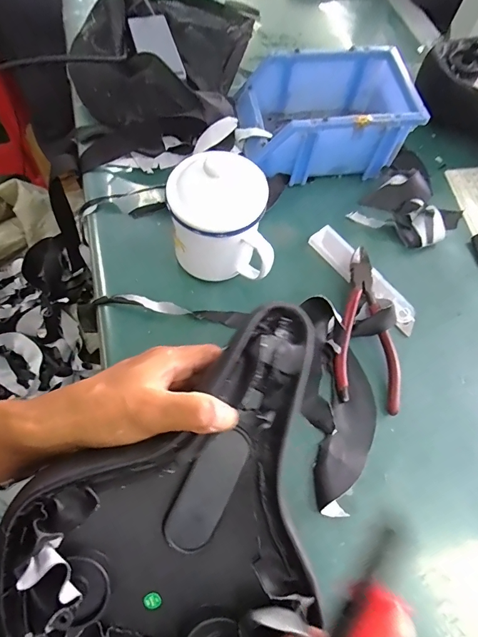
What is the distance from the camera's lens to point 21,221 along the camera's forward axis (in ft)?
2.53

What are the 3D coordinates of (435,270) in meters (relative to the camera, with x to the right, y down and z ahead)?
(0.204, -0.049, 0.425)

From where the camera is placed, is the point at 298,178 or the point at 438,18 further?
the point at 438,18

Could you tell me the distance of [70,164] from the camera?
0.44 m

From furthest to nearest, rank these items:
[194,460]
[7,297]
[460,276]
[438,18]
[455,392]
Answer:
[7,297], [438,18], [460,276], [455,392], [194,460]

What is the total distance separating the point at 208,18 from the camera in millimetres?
572

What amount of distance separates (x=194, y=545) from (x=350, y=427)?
17.0 cm

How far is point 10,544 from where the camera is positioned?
185 mm

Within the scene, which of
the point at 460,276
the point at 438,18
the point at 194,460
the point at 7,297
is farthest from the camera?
the point at 7,297

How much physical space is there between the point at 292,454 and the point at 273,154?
0.30 metres

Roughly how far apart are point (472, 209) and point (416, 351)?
207mm

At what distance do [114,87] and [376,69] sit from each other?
306 mm

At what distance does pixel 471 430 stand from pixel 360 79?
1.349 ft

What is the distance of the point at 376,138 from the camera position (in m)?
0.43

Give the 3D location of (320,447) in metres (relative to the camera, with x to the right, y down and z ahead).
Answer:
(0.067, 0.109, 0.323)

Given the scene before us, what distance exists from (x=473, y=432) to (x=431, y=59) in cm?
46.0

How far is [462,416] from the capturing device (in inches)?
13.61

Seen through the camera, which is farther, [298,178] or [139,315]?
[298,178]

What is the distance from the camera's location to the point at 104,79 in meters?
0.45

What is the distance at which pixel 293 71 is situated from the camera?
18.29 inches

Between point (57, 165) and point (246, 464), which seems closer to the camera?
point (246, 464)

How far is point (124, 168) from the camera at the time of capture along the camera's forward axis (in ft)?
1.49

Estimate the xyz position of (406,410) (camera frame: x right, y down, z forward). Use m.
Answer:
(0.146, 0.082, 0.346)
